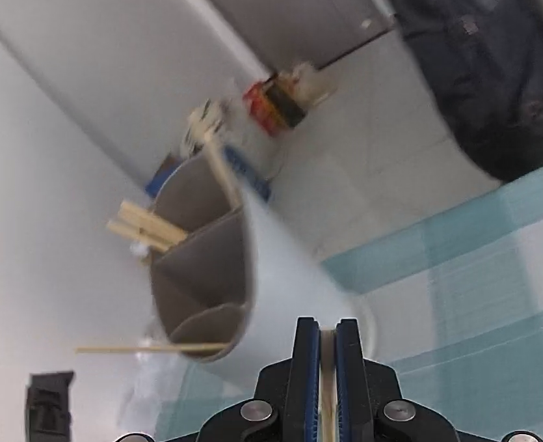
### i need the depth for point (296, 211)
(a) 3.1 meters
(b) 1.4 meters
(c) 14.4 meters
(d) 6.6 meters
b

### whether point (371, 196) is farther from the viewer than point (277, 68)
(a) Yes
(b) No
b

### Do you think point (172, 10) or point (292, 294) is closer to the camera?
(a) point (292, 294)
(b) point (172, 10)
a

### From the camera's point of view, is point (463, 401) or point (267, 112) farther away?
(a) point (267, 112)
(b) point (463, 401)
a

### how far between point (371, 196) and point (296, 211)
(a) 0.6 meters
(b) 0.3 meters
b

